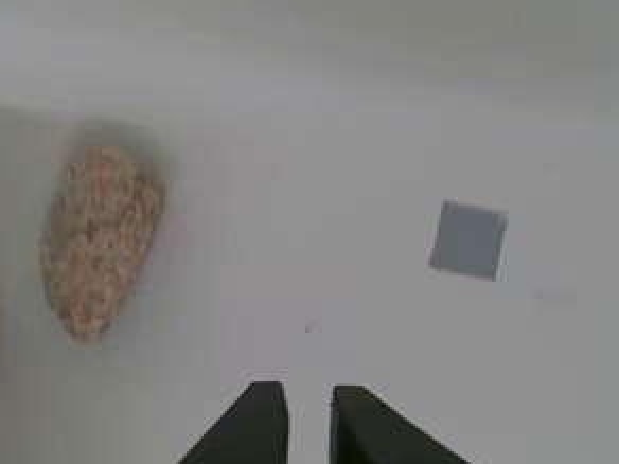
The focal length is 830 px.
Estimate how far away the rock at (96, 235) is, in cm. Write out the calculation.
Physical size ≈ 6.8 cm
Edges: (66, 328), (124, 153)
Apparent size = sqrt((124 - 66)^2 + (328 - 153)^2) = 184 px
Distance from the camera = focal length * physical size / apparent size = 830 * 6.8 / 184 = 30.7 cm
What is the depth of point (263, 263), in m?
0.316
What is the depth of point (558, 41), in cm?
31.5
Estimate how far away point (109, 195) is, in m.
0.303
